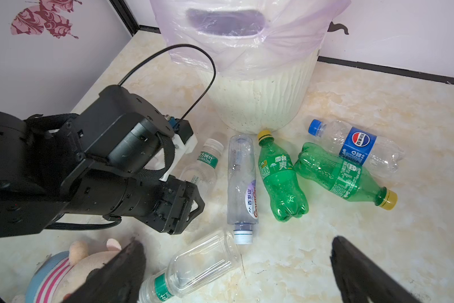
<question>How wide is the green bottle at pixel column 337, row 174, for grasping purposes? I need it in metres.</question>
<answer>0.057 metres</answer>
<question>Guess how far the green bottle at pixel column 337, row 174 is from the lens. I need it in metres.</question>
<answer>0.318 metres</answer>
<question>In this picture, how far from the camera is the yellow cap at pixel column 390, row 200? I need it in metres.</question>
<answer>0.304 metres</answer>
